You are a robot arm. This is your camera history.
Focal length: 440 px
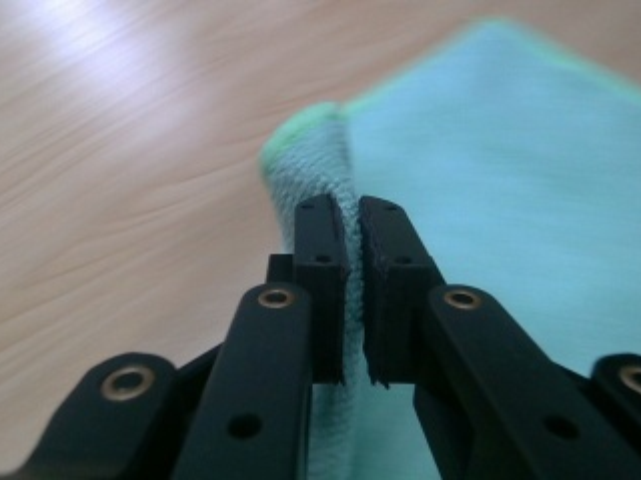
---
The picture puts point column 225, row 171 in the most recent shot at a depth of 18 centimeters.
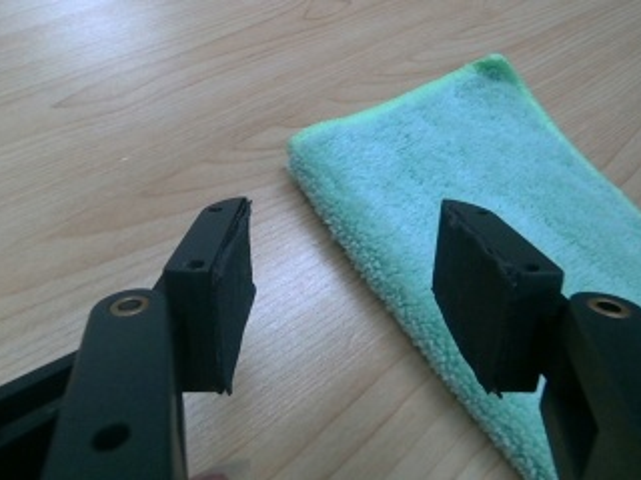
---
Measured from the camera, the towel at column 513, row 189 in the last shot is 18 centimeters away.
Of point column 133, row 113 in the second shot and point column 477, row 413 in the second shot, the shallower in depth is point column 477, row 413 in the second shot.
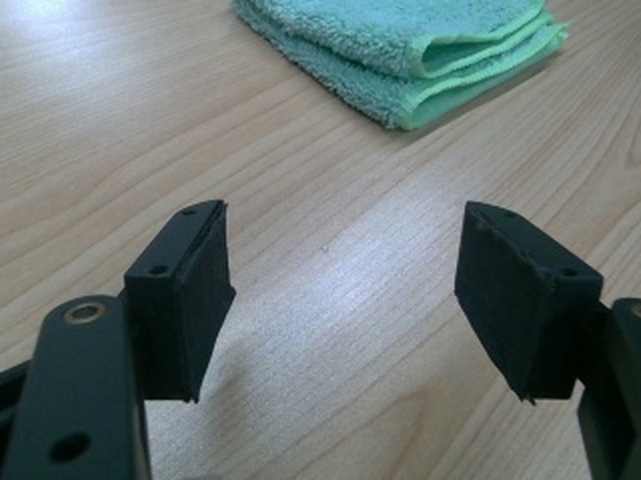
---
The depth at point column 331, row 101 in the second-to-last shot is 20 centimeters.
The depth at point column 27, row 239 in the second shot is 15 centimeters.
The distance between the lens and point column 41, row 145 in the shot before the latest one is 16 centimeters.
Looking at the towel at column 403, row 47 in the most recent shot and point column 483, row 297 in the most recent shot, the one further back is the towel at column 403, row 47 in the most recent shot.
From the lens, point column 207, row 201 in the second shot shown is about 16 centimeters away.
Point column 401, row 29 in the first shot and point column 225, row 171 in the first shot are 12 centimeters apart.
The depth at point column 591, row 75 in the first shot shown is 20 centimeters.
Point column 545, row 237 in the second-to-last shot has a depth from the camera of 18 centimeters.
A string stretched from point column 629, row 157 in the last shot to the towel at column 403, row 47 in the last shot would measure 11 centimeters.
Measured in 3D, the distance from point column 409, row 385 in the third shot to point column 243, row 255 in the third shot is 7 centimeters.
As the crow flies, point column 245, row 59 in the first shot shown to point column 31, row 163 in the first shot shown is 11 centimeters.
